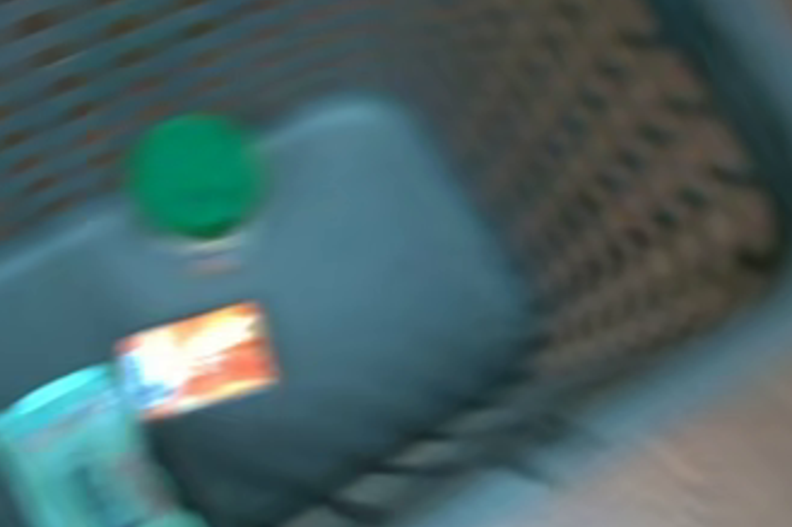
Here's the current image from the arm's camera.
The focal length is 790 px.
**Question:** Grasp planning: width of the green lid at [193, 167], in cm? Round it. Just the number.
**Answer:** 7

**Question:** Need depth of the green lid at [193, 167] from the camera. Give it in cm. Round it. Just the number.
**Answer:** 42

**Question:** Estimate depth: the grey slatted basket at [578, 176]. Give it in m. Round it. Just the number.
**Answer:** 0.42

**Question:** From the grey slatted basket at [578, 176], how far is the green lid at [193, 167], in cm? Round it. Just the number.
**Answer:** 21

